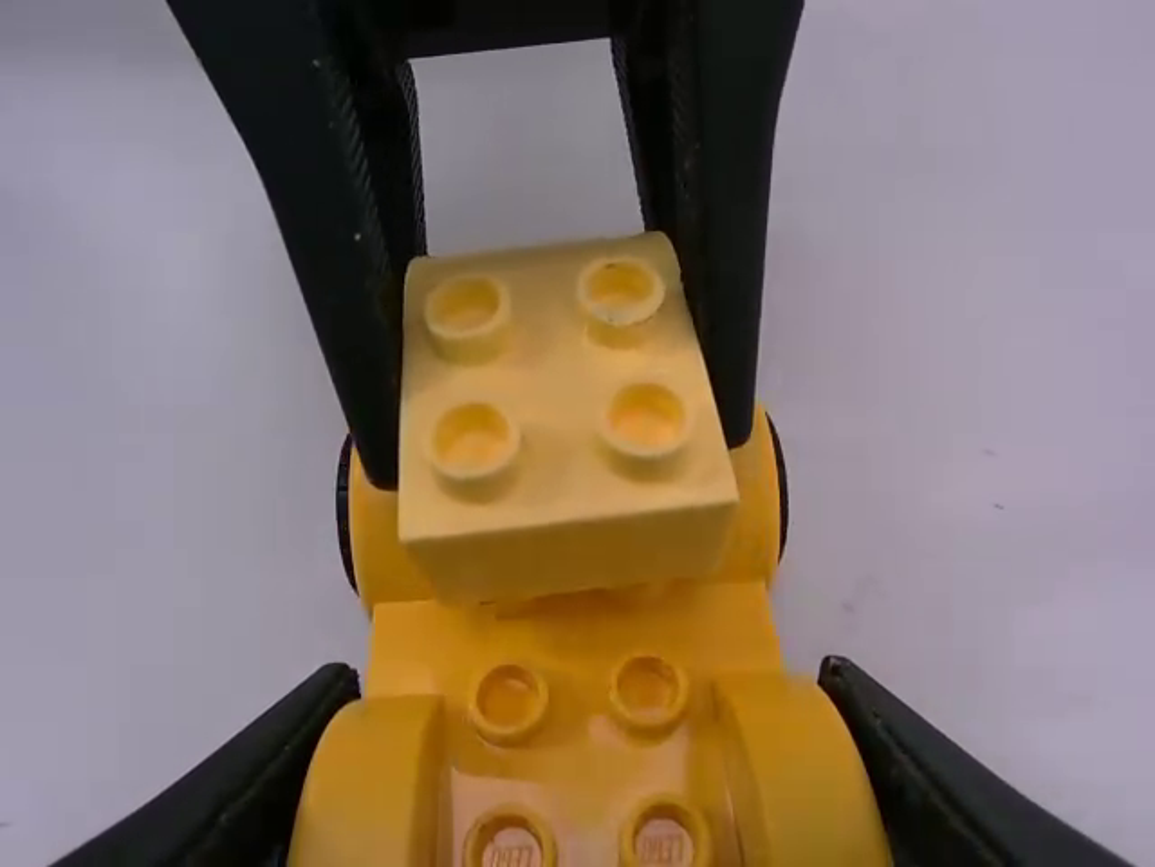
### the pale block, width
3.2 centimetres wide.

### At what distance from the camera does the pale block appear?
7.4 centimetres, roughly.

